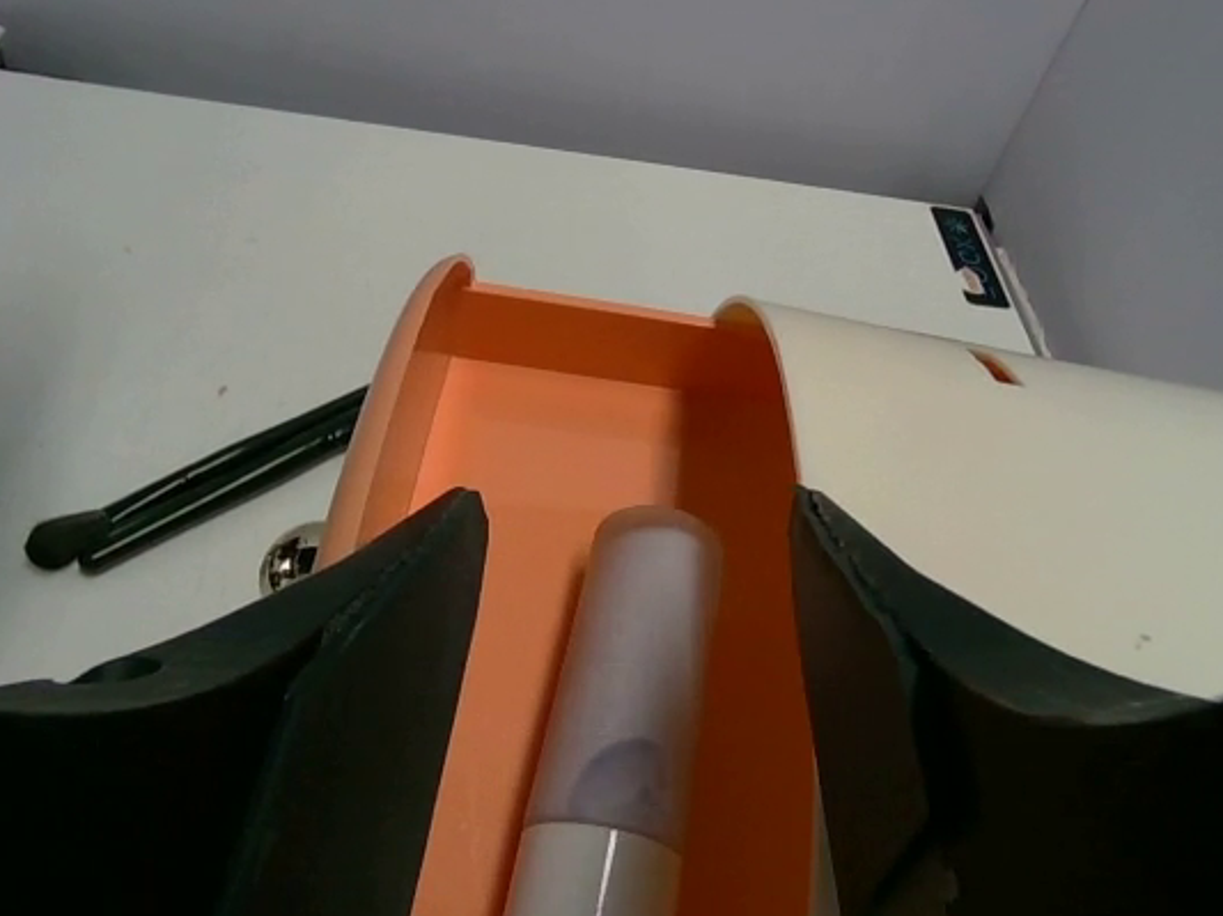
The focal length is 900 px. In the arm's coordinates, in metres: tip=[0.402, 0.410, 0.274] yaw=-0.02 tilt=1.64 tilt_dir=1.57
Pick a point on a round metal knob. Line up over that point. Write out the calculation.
Round metal knob: pixel (292, 554)
Spot straight below the gripper: (495, 910)
Gap right in the picture ~ -0.110 m
Gap up in the picture ~ 0.138 m
Picture right, in the arm's axes = (cos(yaw), sin(yaw)) = (cos(-0.02), sin(-0.02)) = (1.000, -0.020)
Picture up, in the arm's axes = (-sin(yaw), cos(yaw)) = (0.020, 1.000)
Move = gap right * picture right + gap up * picture up = -0.110 * (1.000, -0.020) + 0.138 * (0.020, 1.000) = (-0.107, 0.140) m
Goal = tip + move = (0.402, 0.410) + (-0.107, 0.140) = (0.295, 0.550) m
Length of the move = sqrt((-0.107)**2 + 0.140**2) = 0.176 m
Lined up before the move (within 0.02 m)? 0.176 >= 0.02, so no
